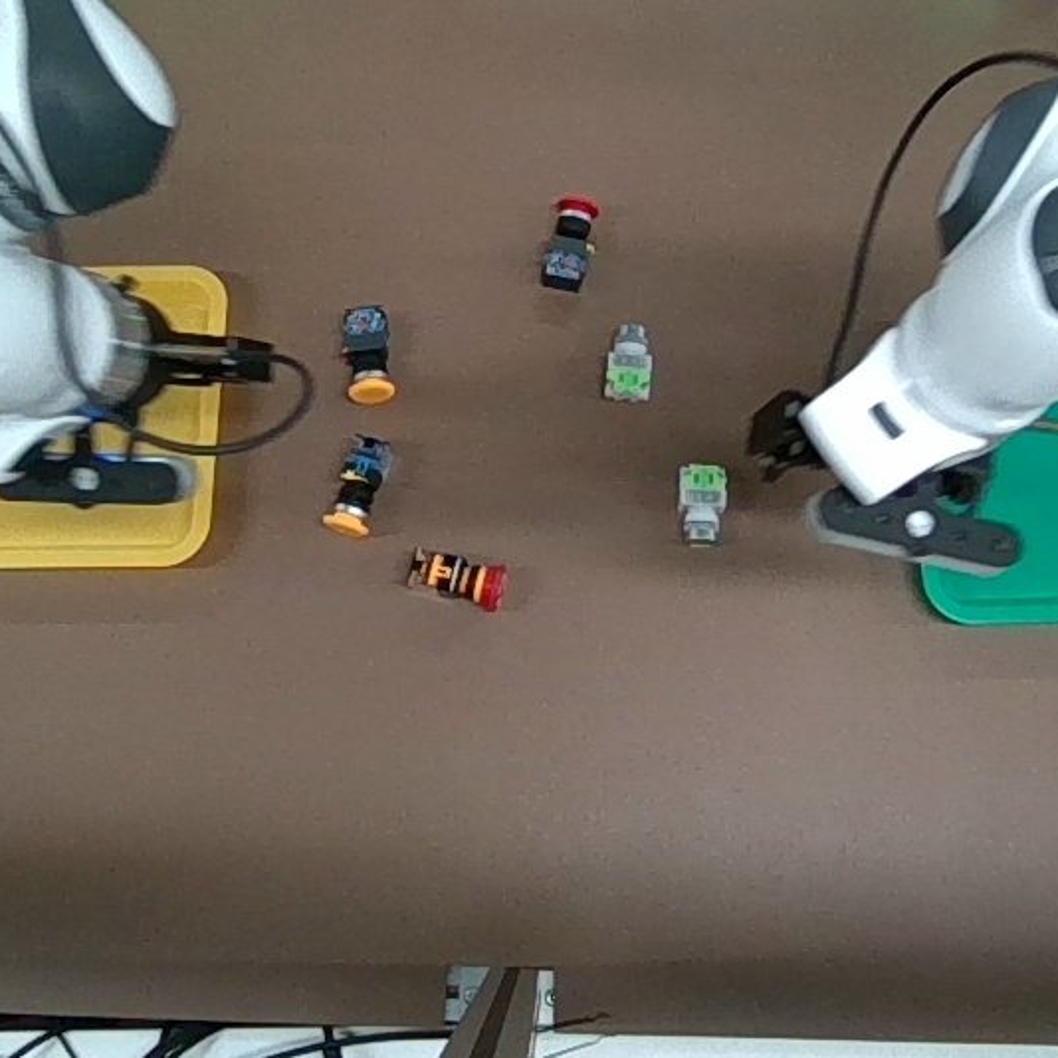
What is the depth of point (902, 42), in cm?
122.6
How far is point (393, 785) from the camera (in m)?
1.01
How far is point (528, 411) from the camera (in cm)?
110.9
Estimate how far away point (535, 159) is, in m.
1.19
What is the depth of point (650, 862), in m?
0.99
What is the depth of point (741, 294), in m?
1.14
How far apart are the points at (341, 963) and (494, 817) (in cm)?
15.4
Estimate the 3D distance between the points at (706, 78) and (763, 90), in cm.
5.5
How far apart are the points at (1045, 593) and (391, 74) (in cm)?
73.9
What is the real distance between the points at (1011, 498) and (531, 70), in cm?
57.8
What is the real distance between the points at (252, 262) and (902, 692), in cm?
66.3
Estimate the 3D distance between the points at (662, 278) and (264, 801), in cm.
55.1
